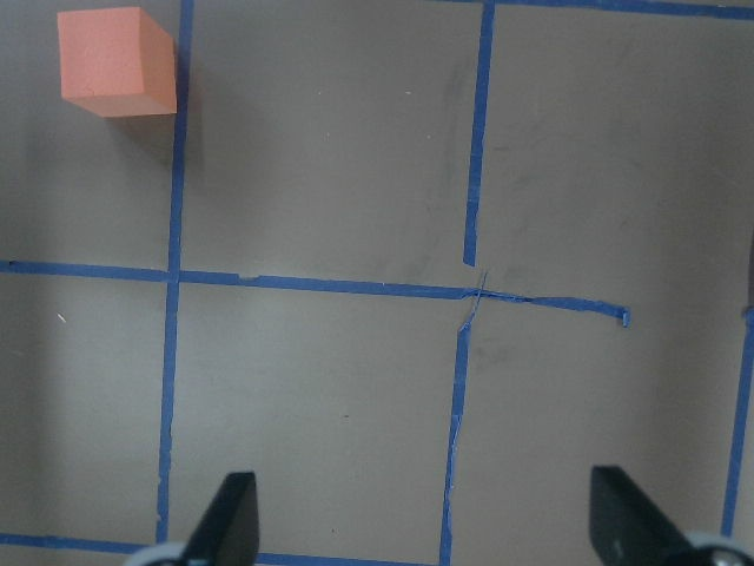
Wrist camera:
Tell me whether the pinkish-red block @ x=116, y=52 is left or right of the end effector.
Should be left.
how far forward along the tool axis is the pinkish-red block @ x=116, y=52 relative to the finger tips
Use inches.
Around 9.5 inches to go.
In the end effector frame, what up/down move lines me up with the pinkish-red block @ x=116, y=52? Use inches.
The pinkish-red block @ x=116, y=52 is 7.7 inches up.
